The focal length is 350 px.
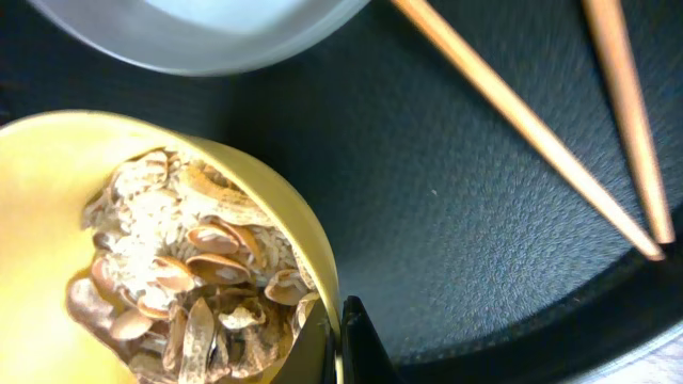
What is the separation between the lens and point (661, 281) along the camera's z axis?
0.135m

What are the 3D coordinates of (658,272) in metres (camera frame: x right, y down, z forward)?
(0.126, 0.032, 0.136)

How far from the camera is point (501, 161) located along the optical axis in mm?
139

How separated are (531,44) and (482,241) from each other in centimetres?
8.0

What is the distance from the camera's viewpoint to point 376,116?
5.65 inches

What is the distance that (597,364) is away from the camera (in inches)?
5.53

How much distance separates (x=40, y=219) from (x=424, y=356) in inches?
6.78

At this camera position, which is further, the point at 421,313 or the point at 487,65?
the point at 421,313

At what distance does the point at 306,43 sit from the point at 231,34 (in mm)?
34

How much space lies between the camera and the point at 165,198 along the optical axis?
12.7 cm

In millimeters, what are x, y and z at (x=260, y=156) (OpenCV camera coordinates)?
(-37, -17, 156)

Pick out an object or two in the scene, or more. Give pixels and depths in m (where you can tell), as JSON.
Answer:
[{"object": "yellow bowl", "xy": [43, 213]}, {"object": "round black tray", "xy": [448, 213], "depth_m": 0.149}, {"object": "pale plate", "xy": [213, 31], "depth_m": 0.142}]

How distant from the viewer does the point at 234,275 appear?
13.0 centimetres

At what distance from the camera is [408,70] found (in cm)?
13.6

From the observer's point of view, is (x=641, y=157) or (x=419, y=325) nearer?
(x=641, y=157)

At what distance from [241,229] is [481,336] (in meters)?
0.120

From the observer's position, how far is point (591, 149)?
5.20 inches
